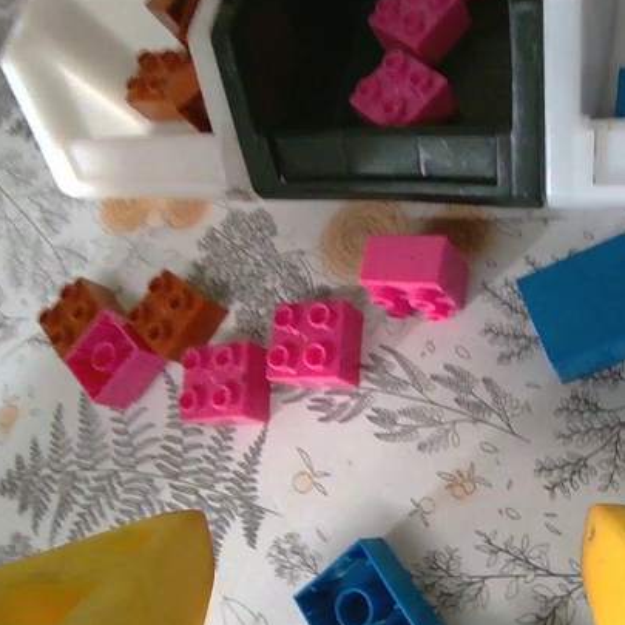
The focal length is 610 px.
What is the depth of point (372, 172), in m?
0.23
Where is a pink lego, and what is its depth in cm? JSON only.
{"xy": [411, 272], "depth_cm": 21.3}
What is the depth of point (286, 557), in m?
0.23
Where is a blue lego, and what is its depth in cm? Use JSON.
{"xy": [596, 303], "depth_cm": 18.6}
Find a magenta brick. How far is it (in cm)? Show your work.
Location: (226, 386)
Edge pixels: (183, 384), (267, 381)
Size in the image = √((267 - 183)² + (384 - 381)²) = 84 px
Physical size ≈ 3.5 cm
Depth = focal length × physical size / size in the image = 610 × 3.5 / 84 = 25.4 cm
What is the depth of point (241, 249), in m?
0.29
